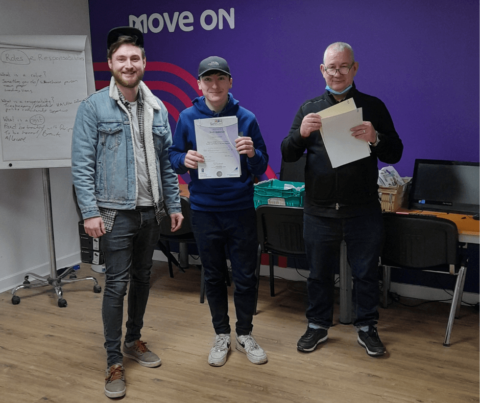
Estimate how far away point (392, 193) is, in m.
3.40
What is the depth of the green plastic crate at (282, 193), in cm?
358.8
